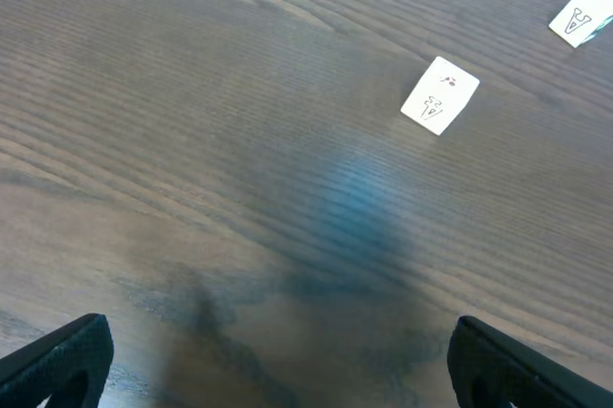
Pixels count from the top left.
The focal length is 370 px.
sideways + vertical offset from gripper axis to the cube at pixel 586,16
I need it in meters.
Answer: Right 0.248 m, up 0.079 m
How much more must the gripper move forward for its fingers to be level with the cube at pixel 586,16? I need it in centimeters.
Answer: 26.1 cm
